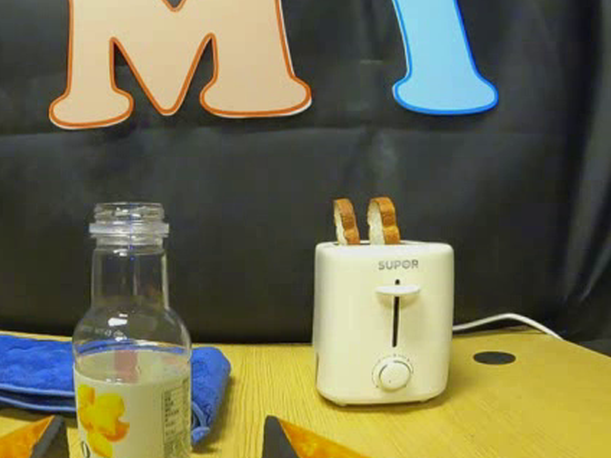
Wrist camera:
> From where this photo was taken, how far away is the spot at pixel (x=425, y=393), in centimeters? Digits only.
40.9
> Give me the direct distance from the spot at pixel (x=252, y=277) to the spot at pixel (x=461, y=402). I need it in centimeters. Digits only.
35.4
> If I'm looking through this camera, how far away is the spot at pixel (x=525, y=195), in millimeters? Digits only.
631
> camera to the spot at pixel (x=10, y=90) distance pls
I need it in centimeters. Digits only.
50.9
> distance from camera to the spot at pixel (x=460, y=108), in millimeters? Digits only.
604
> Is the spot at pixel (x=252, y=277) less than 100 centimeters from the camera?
yes
